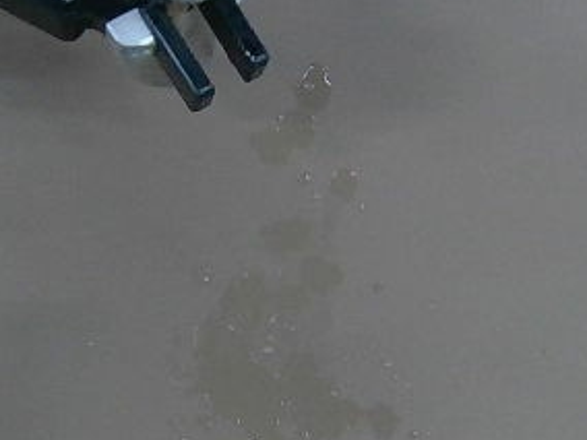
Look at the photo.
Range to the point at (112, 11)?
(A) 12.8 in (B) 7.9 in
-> (A) 12.8 in
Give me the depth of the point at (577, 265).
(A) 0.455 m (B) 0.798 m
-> (A) 0.455 m
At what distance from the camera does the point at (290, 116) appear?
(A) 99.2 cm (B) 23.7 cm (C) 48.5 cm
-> (C) 48.5 cm
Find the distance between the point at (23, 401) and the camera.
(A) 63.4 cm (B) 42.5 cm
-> (B) 42.5 cm
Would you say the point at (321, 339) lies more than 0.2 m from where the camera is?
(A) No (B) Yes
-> (B) Yes
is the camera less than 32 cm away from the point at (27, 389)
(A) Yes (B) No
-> (B) No
